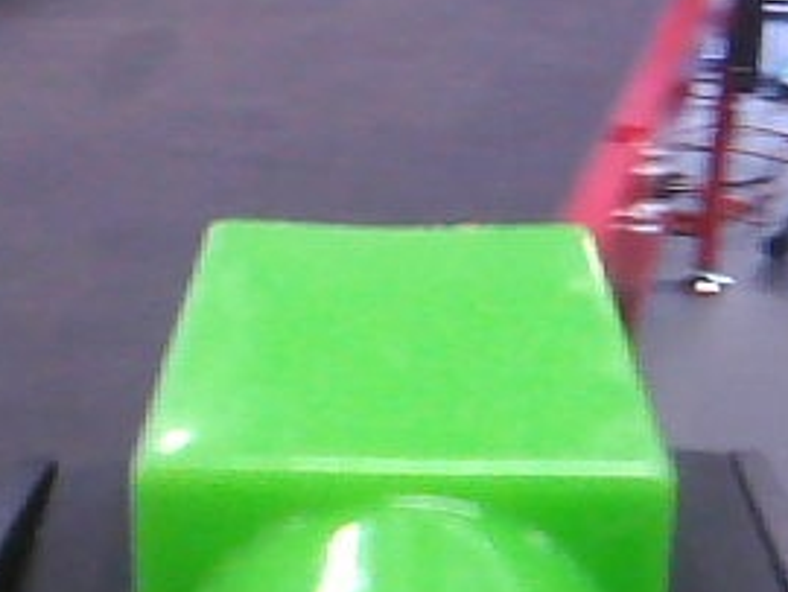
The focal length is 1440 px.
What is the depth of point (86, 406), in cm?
74.6
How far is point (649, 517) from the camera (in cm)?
9.1
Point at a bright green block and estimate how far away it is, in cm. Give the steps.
Location: (404, 468)
Opposite edges: (138, 562), (666, 562)
Size in the image = 666 - 138 = 528 px
Physical size ~ 3.3 cm
Distance from the camera = focal length * physical size / size in the image = 1440 * 3.3 / 528 = 9.0 cm
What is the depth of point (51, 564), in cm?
10.6
